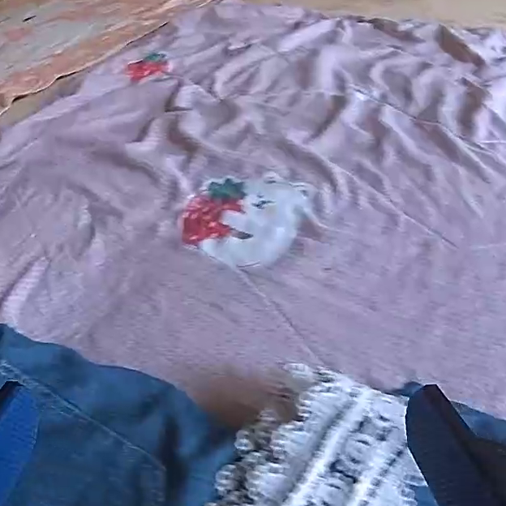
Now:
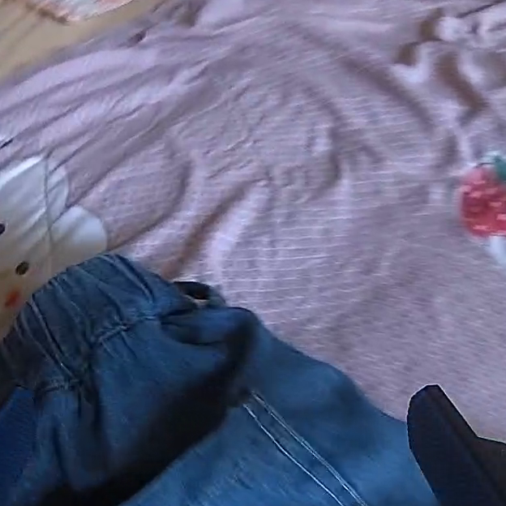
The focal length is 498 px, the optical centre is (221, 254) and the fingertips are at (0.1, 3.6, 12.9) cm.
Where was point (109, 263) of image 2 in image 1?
out of view
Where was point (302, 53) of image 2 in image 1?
[66, 157]
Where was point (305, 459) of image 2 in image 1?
[65, 410]
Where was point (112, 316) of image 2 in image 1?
out of view
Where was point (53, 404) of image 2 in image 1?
out of view
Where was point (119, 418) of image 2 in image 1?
out of view
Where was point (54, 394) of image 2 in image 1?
out of view
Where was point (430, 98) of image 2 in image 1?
[155, 159]
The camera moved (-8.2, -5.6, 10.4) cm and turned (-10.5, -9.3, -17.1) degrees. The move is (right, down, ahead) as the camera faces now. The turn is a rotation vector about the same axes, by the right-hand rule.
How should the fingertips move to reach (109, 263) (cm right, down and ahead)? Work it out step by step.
In image 1: out of view, so can't triangulate
Depth ≈ 16.6 cm
Right of the camera = (x − centre x) × depth ÷ focal length = (109 − 221) × 16.6 ÷ 498 = -3.7 cm
Down from the camera = (y − centre y) × depth ÷ focal length = (263 − 254) × 16.6 ÷ 498 = 0.3 cm
Offset = (right, down, depth) − fingertips = (-3.7, 0.3, 16.6) − (0.1, 3.6, 12.9) = (-3.8, -3.3, 3.7) cm
Would the fingertips close on that exact spot? no
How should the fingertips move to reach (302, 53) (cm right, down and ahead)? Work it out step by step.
In image 1: (66, 157)
Lens distortion: too large to triangulate
Depth ≈ 31.5 cm
Right of the camera ≈ 5.5 cm
Down from the camera ≈ -13.6 cm
Offset = (right, down, depth) − fingertips = (5.5, -13.6, 31.5) − (0.1, 3.6, 12.9) = (5.4, -17.2, 18.6) cm
Would the fingertips close on that exact spot? no
